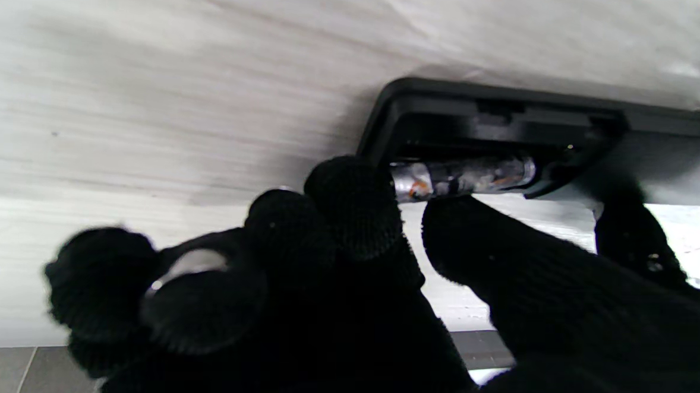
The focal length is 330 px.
Q1. Determine whether the silver battery at (463, 177) is positioned at a distance of less than 20 centimetres from the camera. (Y/N)
A1. Y

Q2. depth from camera for the spot at pixel (73, 155)
A2. around 8.1 centimetres

Q3. The spot at pixel (633, 6) or the spot at pixel (7, 341), farther from camera?
A3. the spot at pixel (7, 341)

Q4. Along the viewing direction, how far away is the spot at pixel (366, 44)?
A4. around 6.3 centimetres

Q5. What's the depth of the spot at pixel (12, 136) in this frame?
A5. around 7.4 centimetres

Q6. the spot at pixel (537, 53) further than 10 centimetres from cam
(Y/N)
A6. N

Q7. Report the depth value at the spot at pixel (263, 11).
A7. around 5.5 centimetres

